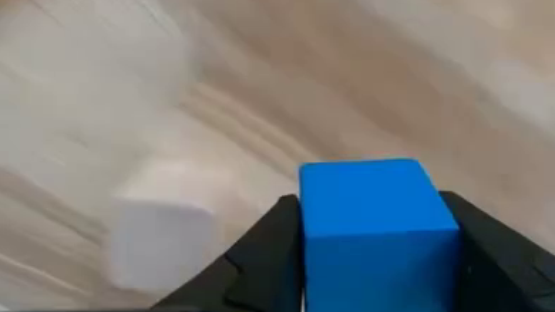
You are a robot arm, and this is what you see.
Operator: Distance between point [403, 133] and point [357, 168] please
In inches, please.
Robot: Looks like 2.2 in.
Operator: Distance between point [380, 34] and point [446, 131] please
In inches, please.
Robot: Looks like 1.6 in.
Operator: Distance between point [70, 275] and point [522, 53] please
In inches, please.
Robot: Looks like 7.1 in.
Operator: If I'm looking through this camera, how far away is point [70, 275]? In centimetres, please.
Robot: About 18.5 cm from the camera.
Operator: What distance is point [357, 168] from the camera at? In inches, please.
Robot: 4.1 in, roughly.
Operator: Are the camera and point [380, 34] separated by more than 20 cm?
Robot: No.
